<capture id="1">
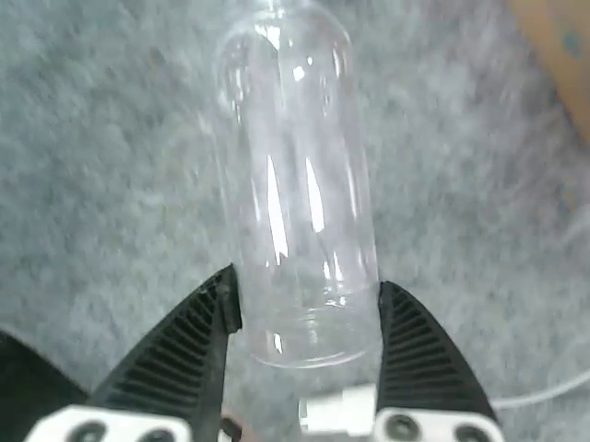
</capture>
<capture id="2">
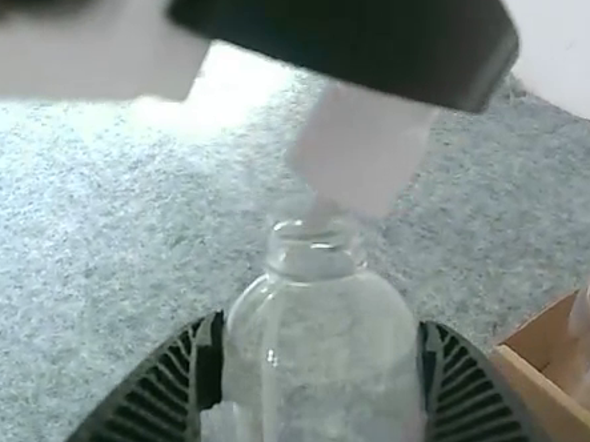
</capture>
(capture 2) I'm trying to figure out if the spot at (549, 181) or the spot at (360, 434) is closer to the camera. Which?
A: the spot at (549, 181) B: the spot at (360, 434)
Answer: B
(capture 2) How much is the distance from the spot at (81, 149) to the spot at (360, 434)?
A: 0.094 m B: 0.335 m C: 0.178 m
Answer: B
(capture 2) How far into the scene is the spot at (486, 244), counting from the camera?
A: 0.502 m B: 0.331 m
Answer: B
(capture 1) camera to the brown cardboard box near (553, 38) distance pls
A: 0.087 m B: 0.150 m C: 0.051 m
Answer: B
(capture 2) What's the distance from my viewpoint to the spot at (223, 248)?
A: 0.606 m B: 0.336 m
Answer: B
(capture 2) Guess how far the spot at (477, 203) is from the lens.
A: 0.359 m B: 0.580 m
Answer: A
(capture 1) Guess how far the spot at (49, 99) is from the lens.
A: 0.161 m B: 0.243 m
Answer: A
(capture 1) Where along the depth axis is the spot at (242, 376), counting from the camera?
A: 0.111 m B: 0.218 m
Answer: B
